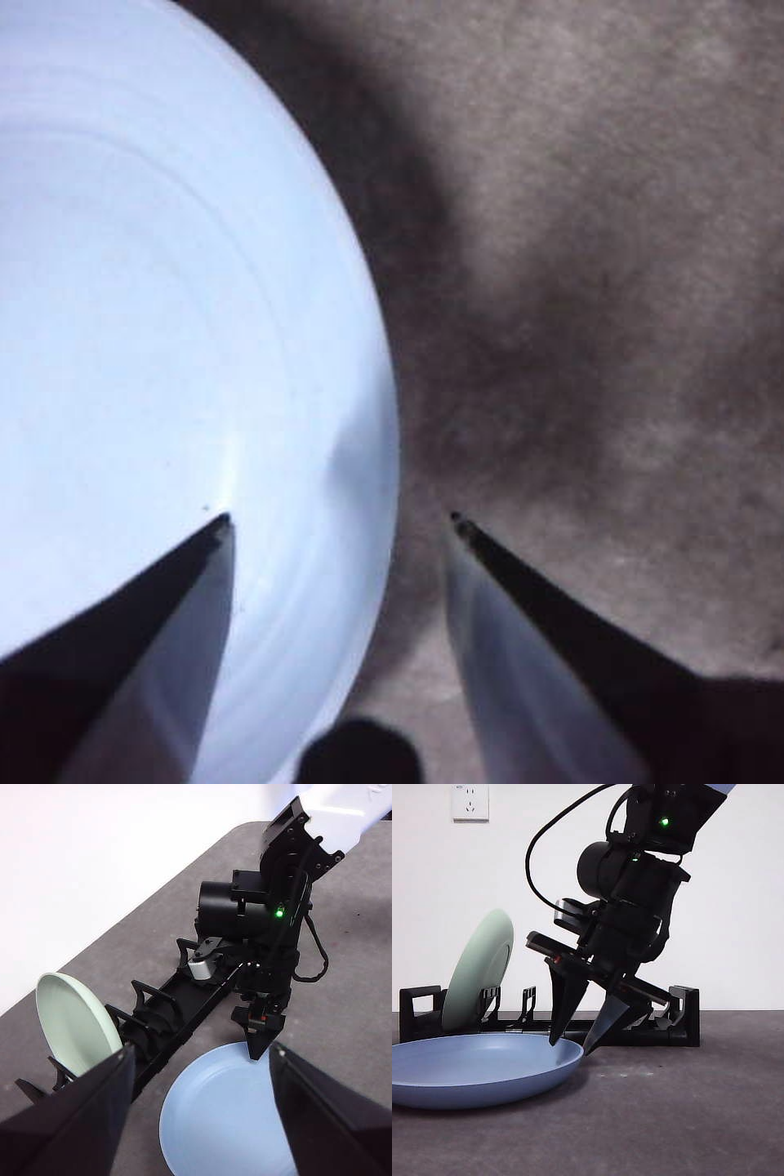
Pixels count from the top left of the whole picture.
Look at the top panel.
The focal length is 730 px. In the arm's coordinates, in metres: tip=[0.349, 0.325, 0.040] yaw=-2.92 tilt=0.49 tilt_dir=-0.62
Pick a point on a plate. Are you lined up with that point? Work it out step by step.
Plate: at (59, 327)
Where the gripper would land: (353, 528)
Error right in the picture ≈ -0.078 m
Error up in the picture ≈ 0.039 m
Picture right, in the arm's axes = (cos(yaw), sin(yaw)) = (cos(-2.92), sin(-2.92)) = (-0.976, -0.220)
Picture up, in the arm's axes = (-sin(yaw), cos(yaw)) = (0.220, -0.976)
Move = error right · picture right + error up · picture up = -0.078 · (-0.976, -0.220) + 0.039 · (0.220, -0.976) = (0.085, -0.021) m
Target = tip + move = (0.349, 0.325) + (0.085, -0.021) = (0.434, 0.304) m
Length of the move = √(0.085² + (-0.021)²) = 0.088 m
Lined up (within 0.02 m)? 0.088 ≥ 0.02, so no
